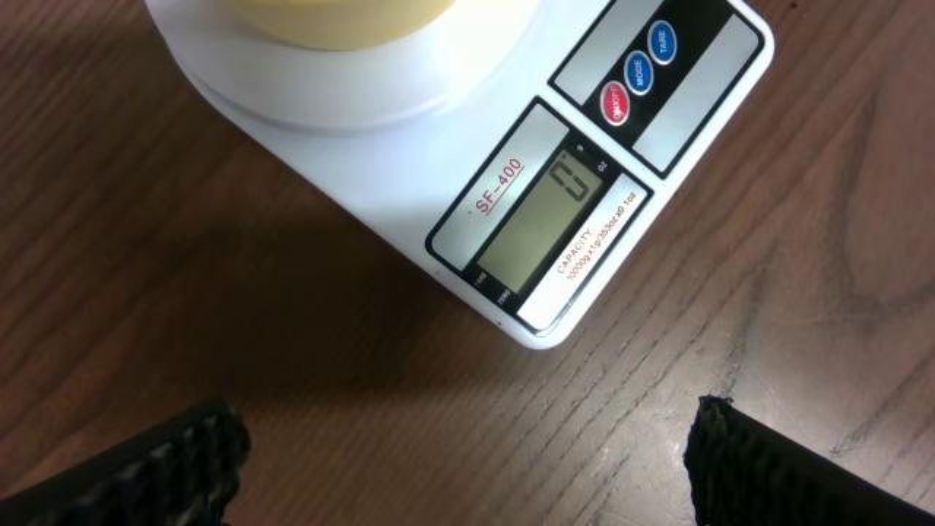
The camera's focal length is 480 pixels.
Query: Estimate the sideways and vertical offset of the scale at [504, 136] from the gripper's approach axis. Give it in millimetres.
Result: right: 13, then up: 39
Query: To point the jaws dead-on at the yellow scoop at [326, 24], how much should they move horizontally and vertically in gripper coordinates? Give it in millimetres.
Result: left: 37, then up: 74
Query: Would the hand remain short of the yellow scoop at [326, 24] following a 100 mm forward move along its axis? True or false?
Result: False
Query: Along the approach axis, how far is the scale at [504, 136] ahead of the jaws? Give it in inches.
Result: 3.9
